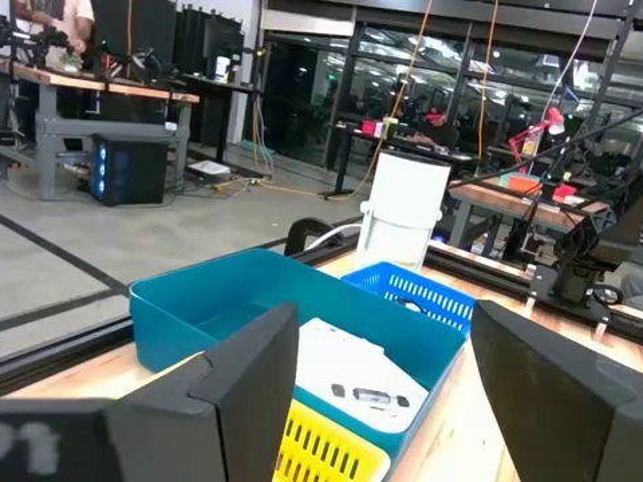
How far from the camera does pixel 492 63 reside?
3823mm

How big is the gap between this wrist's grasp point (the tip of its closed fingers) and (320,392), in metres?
0.242

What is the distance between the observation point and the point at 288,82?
15.103 ft

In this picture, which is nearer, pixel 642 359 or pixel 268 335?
pixel 268 335

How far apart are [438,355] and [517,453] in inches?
13.98

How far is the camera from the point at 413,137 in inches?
142.12

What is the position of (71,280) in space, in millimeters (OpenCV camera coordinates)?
(-1167, 186, 2098)

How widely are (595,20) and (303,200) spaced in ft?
9.755

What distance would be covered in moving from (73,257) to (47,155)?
0.999 meters

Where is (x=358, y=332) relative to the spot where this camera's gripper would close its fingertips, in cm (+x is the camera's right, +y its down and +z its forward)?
(2.3, 7.8, 35.6)

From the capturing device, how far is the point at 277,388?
0.085 meters

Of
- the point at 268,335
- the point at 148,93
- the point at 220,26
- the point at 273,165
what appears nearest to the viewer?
the point at 268,335

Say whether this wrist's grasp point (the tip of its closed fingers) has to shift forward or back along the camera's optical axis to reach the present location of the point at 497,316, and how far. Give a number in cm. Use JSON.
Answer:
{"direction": "back", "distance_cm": 1.7}

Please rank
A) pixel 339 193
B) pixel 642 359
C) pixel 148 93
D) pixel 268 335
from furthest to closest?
pixel 339 193
pixel 148 93
pixel 642 359
pixel 268 335

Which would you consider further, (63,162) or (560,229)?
(63,162)

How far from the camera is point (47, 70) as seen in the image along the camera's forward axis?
282.2cm

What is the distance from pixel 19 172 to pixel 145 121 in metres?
1.044

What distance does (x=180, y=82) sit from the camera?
3469 mm

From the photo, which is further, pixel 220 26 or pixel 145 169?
pixel 220 26

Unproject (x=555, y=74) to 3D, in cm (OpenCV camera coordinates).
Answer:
(204.3, -145.9, 365.2)

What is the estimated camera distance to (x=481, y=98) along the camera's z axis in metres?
3.847

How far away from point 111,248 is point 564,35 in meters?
3.878

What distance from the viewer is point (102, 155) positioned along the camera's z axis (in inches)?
118.18

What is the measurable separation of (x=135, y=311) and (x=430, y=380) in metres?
0.280

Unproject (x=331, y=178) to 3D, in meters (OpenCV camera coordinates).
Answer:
(0.111, -0.645, 4.523)

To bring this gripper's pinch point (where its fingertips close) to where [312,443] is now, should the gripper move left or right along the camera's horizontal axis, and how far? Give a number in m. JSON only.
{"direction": "left", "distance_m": 0.023}

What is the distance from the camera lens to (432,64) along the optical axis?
401.7 cm
